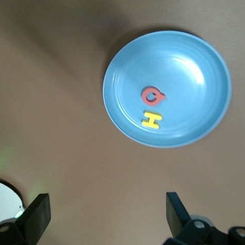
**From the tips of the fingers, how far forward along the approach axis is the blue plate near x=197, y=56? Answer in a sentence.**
The fingertips would draw level with the blue plate near x=197, y=56 after a forward move of 14 cm.

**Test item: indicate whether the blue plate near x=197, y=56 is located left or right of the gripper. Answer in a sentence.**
In the photo, the blue plate near x=197, y=56 is found to the right of the gripper.

